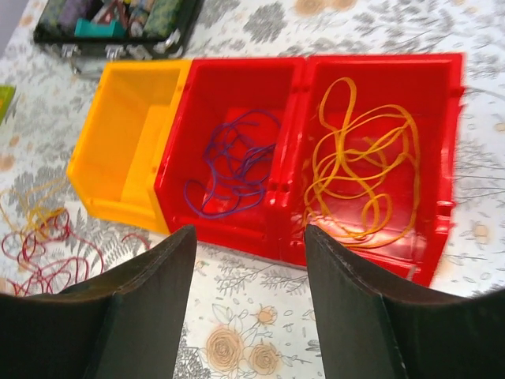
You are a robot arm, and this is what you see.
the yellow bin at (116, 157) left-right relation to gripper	left
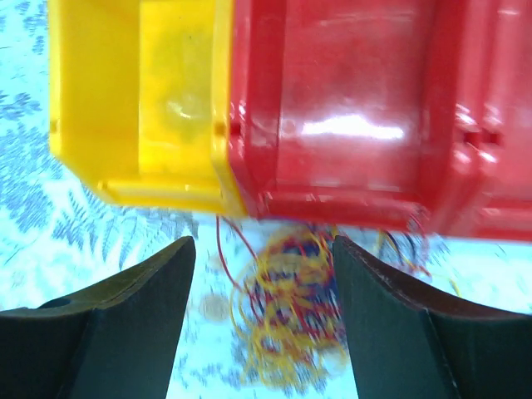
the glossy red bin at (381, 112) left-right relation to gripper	right
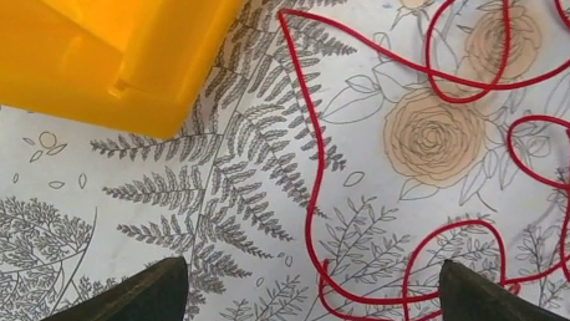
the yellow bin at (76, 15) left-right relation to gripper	left
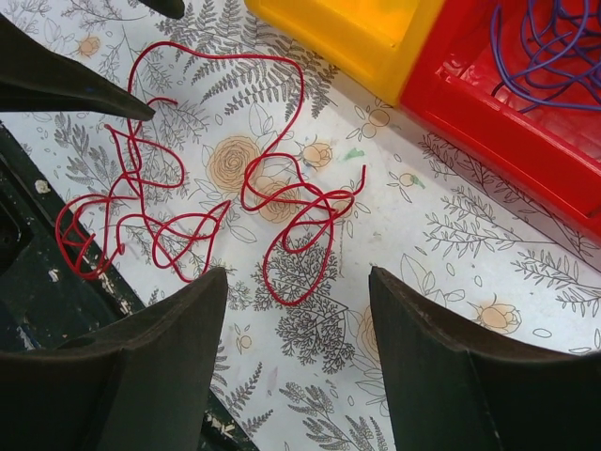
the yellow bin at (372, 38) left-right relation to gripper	right
